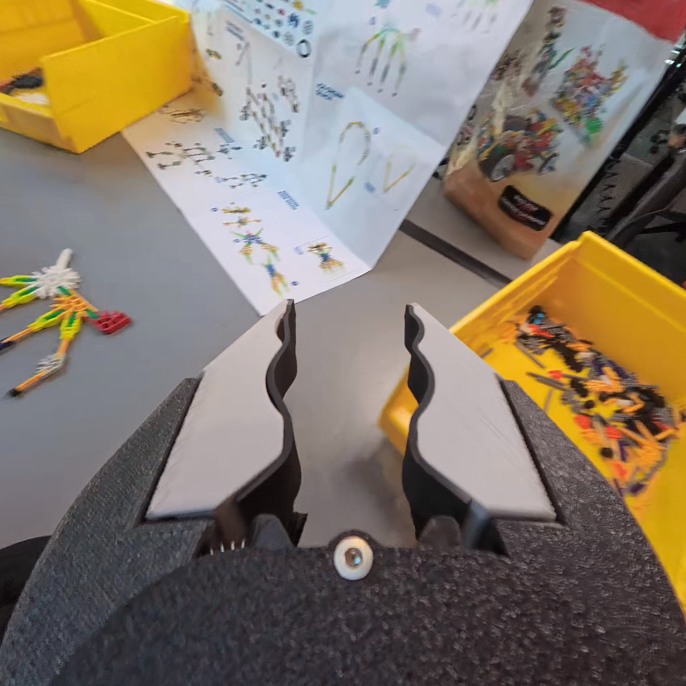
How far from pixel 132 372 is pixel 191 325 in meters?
0.063

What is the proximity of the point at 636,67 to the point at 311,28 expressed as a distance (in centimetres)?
32.7

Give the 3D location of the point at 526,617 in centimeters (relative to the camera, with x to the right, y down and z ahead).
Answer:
(2.5, 3.7, 4.5)

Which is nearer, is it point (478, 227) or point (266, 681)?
point (266, 681)

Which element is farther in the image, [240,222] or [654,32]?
[240,222]

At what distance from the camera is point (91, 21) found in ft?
1.781

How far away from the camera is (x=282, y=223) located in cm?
43.0

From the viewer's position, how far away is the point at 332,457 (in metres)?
0.269

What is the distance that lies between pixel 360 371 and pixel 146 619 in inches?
10.96

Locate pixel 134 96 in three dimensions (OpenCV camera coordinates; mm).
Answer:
(-282, -335, 469)

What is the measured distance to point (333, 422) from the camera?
28.7 cm

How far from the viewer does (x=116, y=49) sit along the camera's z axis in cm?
41.2

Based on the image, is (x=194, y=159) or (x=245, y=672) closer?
(x=245, y=672)

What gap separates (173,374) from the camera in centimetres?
28.9

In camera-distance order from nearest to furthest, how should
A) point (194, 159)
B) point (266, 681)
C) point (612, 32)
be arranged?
point (266, 681), point (612, 32), point (194, 159)

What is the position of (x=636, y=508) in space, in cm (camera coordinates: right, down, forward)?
(25.0, 14.0, 28.0)

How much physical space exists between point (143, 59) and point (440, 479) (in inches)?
24.53

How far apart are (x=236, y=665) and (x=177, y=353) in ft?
0.960

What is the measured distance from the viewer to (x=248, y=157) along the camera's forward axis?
506 millimetres

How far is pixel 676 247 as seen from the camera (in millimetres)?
1972

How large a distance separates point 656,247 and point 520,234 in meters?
2.246

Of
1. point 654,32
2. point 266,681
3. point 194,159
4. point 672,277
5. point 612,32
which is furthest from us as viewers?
point 672,277

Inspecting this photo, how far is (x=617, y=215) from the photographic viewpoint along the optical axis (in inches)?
61.85
